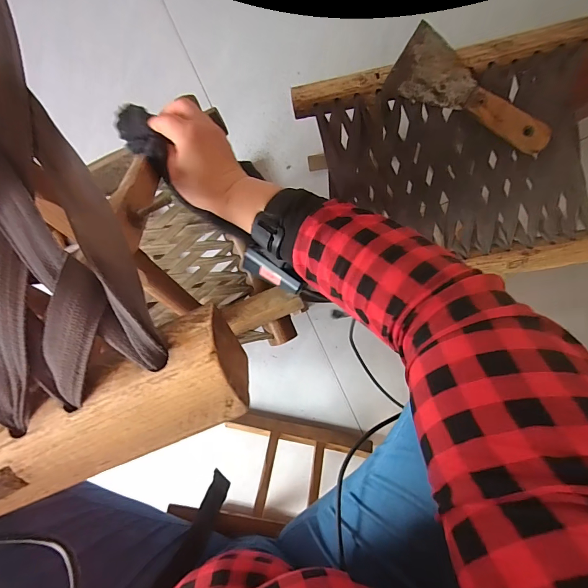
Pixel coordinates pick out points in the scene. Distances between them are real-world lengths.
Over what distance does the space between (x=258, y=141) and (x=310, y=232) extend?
1.671 feet

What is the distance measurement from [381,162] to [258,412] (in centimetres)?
56.6

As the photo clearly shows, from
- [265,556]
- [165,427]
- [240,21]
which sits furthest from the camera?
[240,21]

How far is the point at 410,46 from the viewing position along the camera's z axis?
377mm

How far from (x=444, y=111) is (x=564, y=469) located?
14.96 inches

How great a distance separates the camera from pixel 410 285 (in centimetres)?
22.7

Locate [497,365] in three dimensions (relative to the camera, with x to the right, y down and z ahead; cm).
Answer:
(10.6, 3.7, 18.1)

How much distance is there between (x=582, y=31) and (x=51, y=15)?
2.882ft

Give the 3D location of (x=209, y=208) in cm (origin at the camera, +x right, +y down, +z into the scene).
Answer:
(-8.1, -8.2, 33.5)

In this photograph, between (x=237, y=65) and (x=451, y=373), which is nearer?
(x=451, y=373)

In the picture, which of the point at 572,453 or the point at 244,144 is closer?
the point at 572,453

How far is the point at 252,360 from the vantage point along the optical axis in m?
0.75

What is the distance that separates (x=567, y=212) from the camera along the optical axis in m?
0.39

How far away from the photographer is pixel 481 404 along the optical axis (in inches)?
6.76

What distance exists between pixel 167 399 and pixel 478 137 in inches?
17.25

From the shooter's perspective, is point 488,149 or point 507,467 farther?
point 488,149

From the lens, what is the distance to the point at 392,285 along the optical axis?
234mm

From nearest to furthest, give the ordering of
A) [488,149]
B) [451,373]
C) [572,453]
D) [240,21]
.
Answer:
[572,453] → [451,373] → [488,149] → [240,21]

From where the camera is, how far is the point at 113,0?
691mm

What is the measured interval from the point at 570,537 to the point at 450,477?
1.88 inches

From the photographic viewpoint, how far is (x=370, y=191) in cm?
41.4

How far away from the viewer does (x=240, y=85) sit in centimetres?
70.6

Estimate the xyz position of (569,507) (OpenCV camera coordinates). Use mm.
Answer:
(104, 80, 131)
